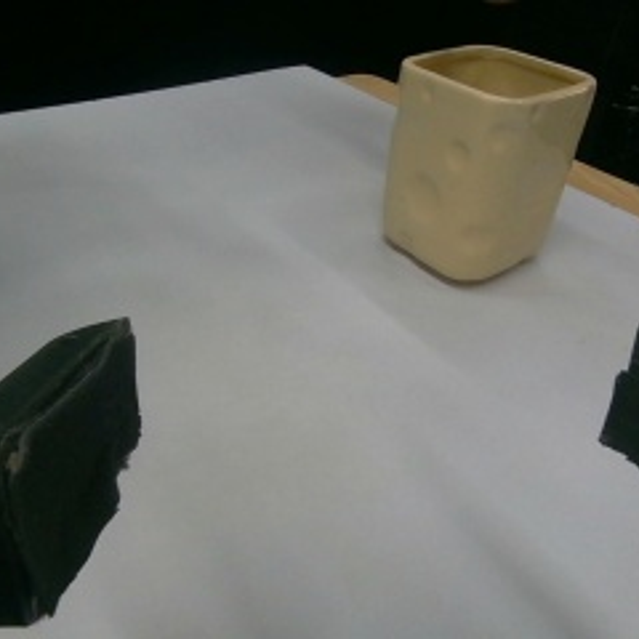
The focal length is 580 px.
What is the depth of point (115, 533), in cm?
20.9
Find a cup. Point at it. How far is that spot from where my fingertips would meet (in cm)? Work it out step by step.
Where the fingertips would meet: at (364, 352), depth ~ 11.2 cm
Cup: at (493, 105), depth ~ 26.9 cm
Ahead = object depth - fingertip depth = 26.9 - 11.2 = 15.7 cm
Right of the fingertips ~ 7.3 cm
Down from the fingertips ~ -10.6 cm
Total distance = sqrt(ahead**2 + right**2 + down**2) = sqrt(15.7**2 + 7.3**2 + (-10.6)**2) = 20.3 cm
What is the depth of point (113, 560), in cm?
20.2
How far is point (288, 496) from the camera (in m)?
0.23
